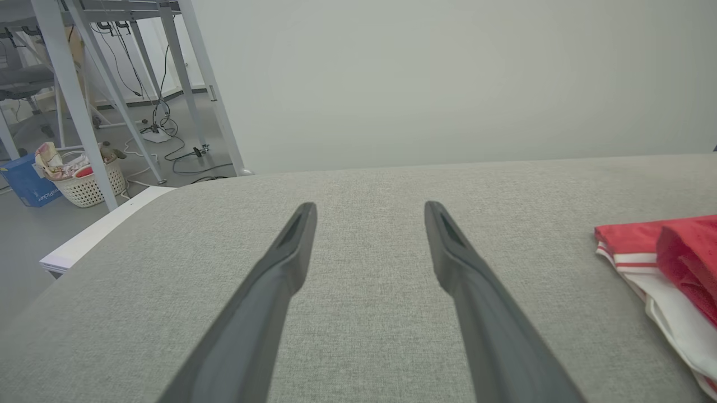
Depth of the basket at pixel (83, 179) from the viewer, in cm?

The distance from the camera to the basket at pixel (83, 179) comes out to 106.0 centimeters.

camera to the spot at (520, 115) longer than camera to the spot at (180, 167)?

no

Camera distance of the spot at (370, 47), in cm?

The scene depth at the spot at (370, 47) is 52.9 centimeters.

Need depth of the spot at (463, 127) from the camera. (Unit: cm)

The spot at (463, 127) sits 59.5 centimeters from the camera.

Is the distance from the camera to the spot at (475, 158) smaller than the distance from the camera to the spot at (106, 209)?

yes

From where this photo was taken, how far away is the spot at (241, 225), in cm?

From the viewpoint of this photo, the spot at (241, 225) is 31.5 centimeters away.

Could you tell me how far apart the spot at (520, 115) and the basket at pixel (83, 179) really are, in cm?

The actual distance between the spot at (520, 115) and the basket at pixel (83, 179) is close to 153.7 centimeters.

